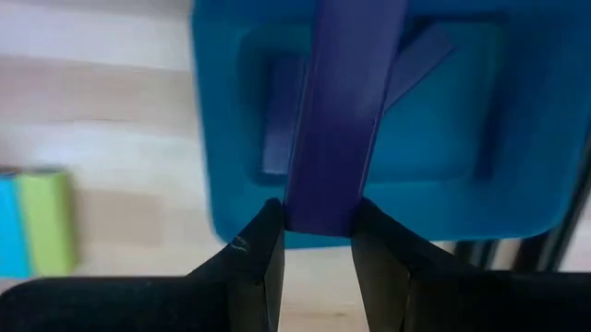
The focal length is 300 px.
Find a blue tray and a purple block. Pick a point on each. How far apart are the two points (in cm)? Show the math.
Blue tray: at (483, 133), depth: about 20.9 cm
Purple block: at (357, 28), depth: about 8.1 cm
Gap across the image: about 11.6 cm
Depth gap = 20.9 - 8.1 = 12.8 cm
Distance = sqrt(gap across the image^2 + depth gap^2) = sqrt(11.6^2 + 12.8^2) = 17.3 cm
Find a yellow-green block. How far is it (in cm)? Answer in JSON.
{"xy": [43, 188], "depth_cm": 19.4}
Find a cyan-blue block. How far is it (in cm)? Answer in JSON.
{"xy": [15, 268], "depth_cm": 20.9}
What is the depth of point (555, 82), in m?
0.159
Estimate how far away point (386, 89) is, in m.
0.087
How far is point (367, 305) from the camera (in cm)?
8.6
